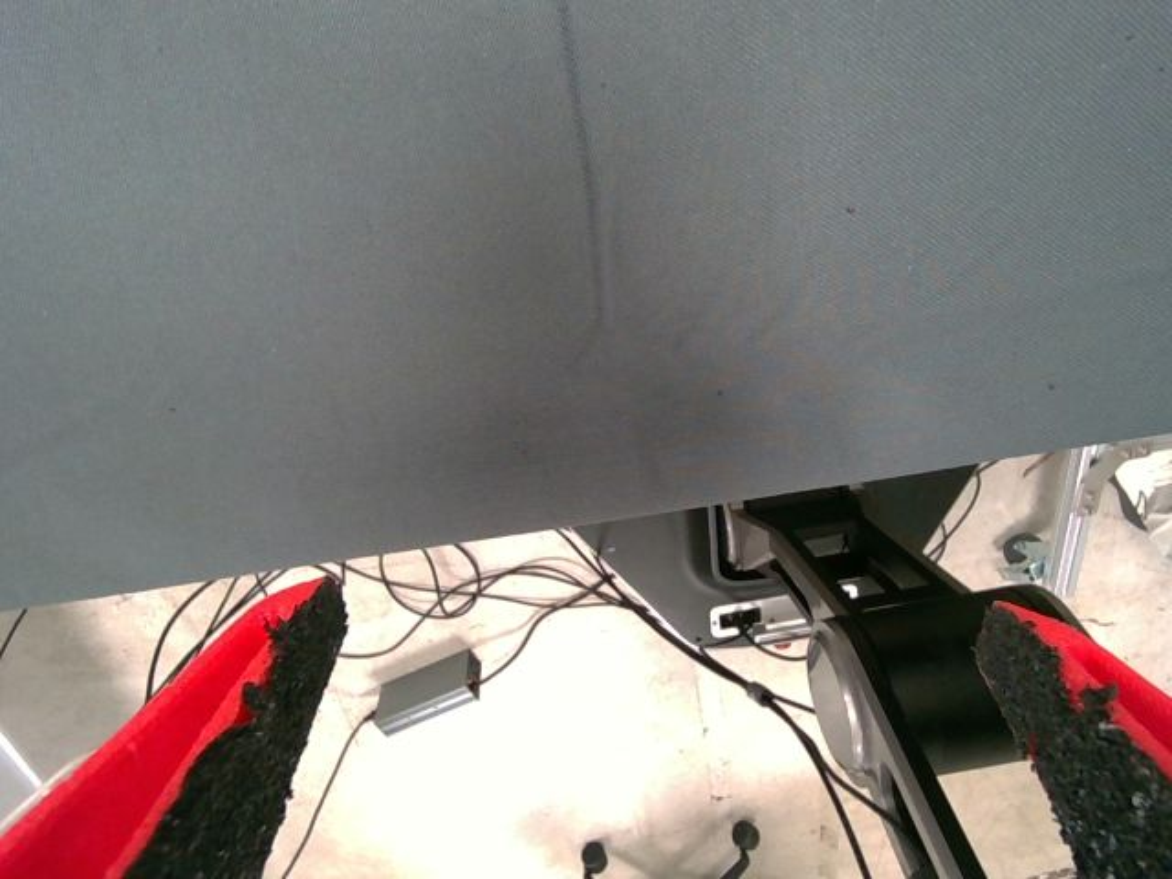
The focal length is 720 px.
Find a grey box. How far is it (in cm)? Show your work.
Location: (436, 687)
Endpoints: (376, 713), (478, 671)
Apparent span = sqrt((478 - 376)^2 + (713 - 671)^2) = 110 px
True span ≈ 22.5 cm
Depth = focal length * true span / apparent span = 720 * 22.5 / 110 = 147.3 cm
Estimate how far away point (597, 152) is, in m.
0.182
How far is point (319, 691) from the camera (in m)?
0.088
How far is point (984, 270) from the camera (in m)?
0.207
